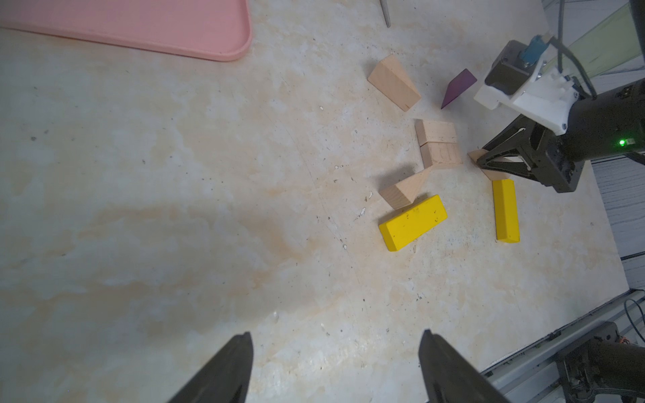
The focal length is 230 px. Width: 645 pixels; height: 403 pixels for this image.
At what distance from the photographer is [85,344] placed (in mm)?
140

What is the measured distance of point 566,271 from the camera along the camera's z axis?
385 millimetres

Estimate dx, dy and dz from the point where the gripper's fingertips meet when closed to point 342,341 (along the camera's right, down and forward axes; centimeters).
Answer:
(1.4, 6.3, 10.9)

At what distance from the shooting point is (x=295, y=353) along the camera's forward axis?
0.187 metres

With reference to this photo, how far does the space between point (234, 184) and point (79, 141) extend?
0.103 m

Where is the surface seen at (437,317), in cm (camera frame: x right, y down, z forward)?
(12.4, 11.5, 25.3)

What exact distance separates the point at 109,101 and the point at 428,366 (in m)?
0.252

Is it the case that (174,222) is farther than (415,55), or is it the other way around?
(415,55)

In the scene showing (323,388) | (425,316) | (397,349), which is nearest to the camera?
(323,388)

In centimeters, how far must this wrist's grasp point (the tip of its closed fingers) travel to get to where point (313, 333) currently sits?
11.3

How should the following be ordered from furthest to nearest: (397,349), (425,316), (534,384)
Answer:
(534,384) > (425,316) > (397,349)

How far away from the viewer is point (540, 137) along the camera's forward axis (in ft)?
0.782

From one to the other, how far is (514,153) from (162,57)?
1.243 ft

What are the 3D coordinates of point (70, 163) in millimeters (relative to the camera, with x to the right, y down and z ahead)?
(-173, -28, 152)

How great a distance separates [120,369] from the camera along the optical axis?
0.471ft

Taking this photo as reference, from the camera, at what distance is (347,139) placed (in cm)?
24.9

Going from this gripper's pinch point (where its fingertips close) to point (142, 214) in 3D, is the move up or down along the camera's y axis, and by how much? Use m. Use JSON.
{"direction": "up", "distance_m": 0.046}

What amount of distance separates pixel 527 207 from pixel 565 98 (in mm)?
207

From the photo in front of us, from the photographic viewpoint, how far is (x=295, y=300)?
0.195 m

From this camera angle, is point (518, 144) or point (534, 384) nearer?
point (518, 144)

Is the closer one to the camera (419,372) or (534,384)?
(419,372)

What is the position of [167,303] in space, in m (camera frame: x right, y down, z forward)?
(-0.113, 0.063, 0.159)

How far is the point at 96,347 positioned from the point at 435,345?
197mm

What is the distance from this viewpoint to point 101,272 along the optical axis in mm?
149

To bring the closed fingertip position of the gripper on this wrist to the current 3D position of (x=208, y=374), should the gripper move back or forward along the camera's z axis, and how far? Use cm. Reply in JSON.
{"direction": "back", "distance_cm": 2.7}

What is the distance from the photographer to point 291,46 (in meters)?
0.242

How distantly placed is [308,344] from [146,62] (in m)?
0.255
